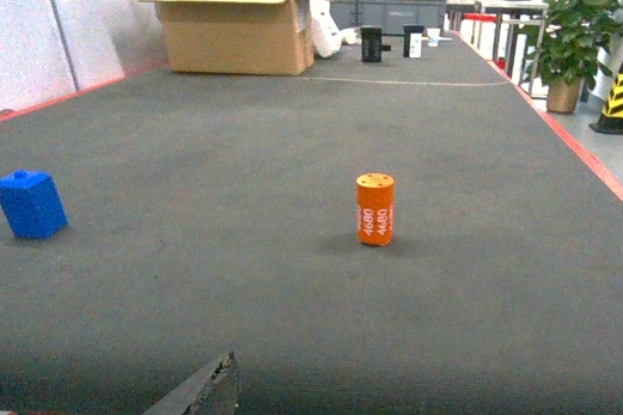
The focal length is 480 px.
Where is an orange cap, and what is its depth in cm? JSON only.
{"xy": [374, 208], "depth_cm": 57.4}
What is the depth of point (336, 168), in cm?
85.8
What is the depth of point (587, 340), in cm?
45.4
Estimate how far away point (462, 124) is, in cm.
112.7
